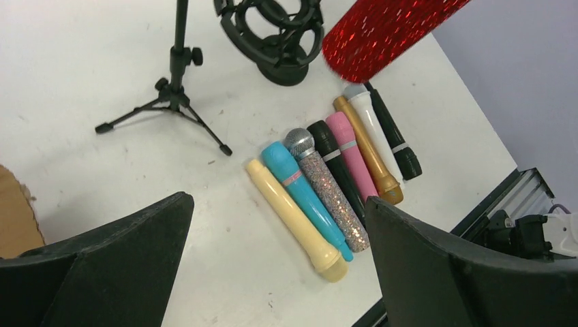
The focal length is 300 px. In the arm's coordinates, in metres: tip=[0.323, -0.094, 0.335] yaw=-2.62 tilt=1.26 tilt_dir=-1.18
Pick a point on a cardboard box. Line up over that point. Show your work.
Cardboard box: pixel (20, 235)
Where the gripper would land: (203, 248)
Gap right in the picture ≈ -0.163 m
Gap up in the picture ≈ -0.008 m (measured parallel to the ground, though from here the point appears above the landing spot)
Picture right, in the arm's axes = (cos(yaw), sin(yaw)) = (cos(-2.62), sin(-2.62)) = (-0.867, -0.498)
Picture up, in the arm's axes = (-sin(yaw), cos(yaw)) = (0.498, -0.867)
Move = gap right · picture right + gap up · picture up = -0.163 · (-0.867, -0.498) + (-0.008) · (0.498, -0.867) = (0.137, 0.088) m
Target = tip + move = (0.323, -0.094) + (0.137, 0.088) = (0.460, -0.006) m
Length of the move = √(0.137² + 0.088²) = 0.163 m
Already lined up (within 0.02 m)? 0.163 ≥ 0.02, so no
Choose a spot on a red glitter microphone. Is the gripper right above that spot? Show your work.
Red glitter microphone: pixel (382, 26)
Where the gripper would land: (203, 248)
Gap right in the picture ≈ 0.037 m
Gap up in the picture ≈ 0.082 m
Picture right, in the arm's axes = (cos(yaw), sin(yaw)) = (cos(-2.62), sin(-2.62)) = (-0.867, -0.498)
Picture up, in the arm's axes = (-sin(yaw), cos(yaw)) = (0.498, -0.867)
Move = gap right · picture right + gap up · picture up = 0.037 · (-0.867, -0.498) + 0.082 · (0.498, -0.867) = (0.009, -0.090) m
Target = tip + move = (0.323, -0.094) + (0.009, -0.090) = (0.332, -0.184) m
Length of the move = √(0.009² + (-0.090)²) = 0.090 m
Lined up (within 0.02 m)? 0.090 ≥ 0.02, so no
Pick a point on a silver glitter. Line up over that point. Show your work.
Silver glitter: pixel (315, 170)
Where the gripper would land: (203, 248)
Gap right in the picture ≈ 0.167 m
Gap up in the picture ≈ 0.131 m
Picture right, in the arm's axes = (cos(yaw), sin(yaw)) = (cos(-2.62), sin(-2.62)) = (-0.867, -0.498)
Picture up, in the arm's axes = (-sin(yaw), cos(yaw)) = (0.498, -0.867)
Move = gap right · picture right + gap up · picture up = 0.167 · (-0.867, -0.498) + 0.131 · (0.498, -0.867) = (-0.080, -0.197) m
Target = tip + move = (0.323, -0.094) + (-0.080, -0.197) = (0.243, -0.291) m
Length of the move = √((-0.080)² + (-0.197)²) = 0.213 m
Already lined up (within 0.02 m)? 0.213 ≥ 0.02, so no
